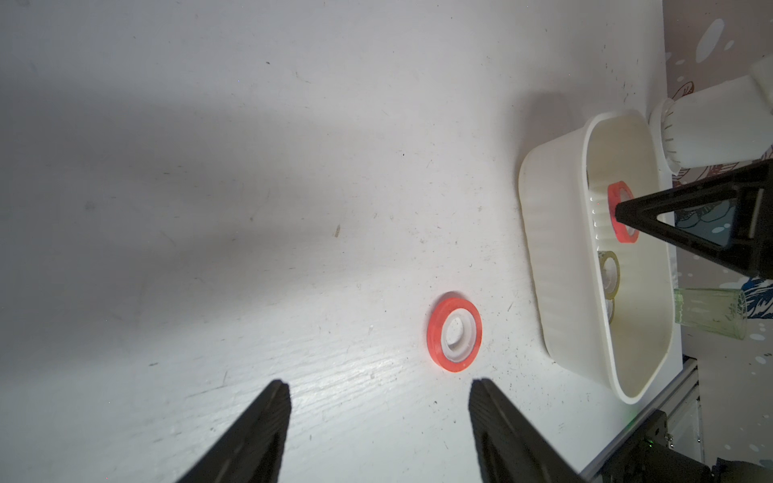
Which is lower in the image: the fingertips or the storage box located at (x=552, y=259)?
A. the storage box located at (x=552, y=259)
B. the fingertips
B. the fingertips
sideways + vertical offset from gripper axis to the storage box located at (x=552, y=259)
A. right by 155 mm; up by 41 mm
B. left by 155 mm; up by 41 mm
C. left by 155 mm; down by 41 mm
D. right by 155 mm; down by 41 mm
D. right by 155 mm; down by 41 mm
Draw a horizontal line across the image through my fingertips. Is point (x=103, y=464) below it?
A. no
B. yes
B. yes
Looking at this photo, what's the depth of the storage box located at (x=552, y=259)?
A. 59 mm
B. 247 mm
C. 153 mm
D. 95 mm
B. 247 mm
